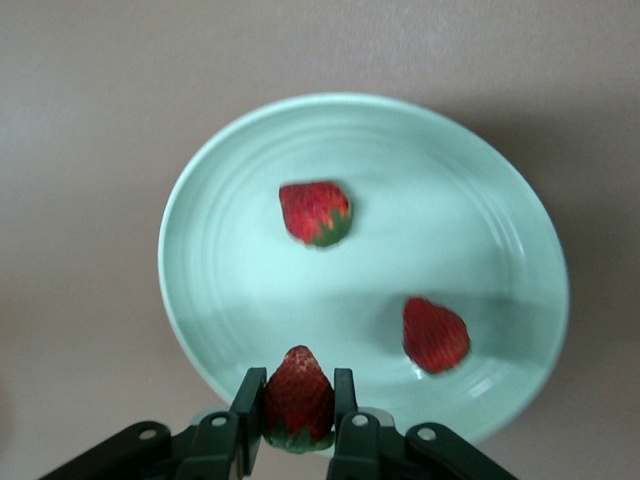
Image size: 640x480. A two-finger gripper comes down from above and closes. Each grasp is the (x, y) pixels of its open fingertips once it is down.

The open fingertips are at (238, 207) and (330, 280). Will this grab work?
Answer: No

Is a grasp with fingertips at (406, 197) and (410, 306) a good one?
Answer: No

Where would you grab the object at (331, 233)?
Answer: [[266, 167], [363, 246]]

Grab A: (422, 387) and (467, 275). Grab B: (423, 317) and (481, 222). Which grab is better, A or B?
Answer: A

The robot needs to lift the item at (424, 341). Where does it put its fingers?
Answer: [[382, 332], [491, 332]]

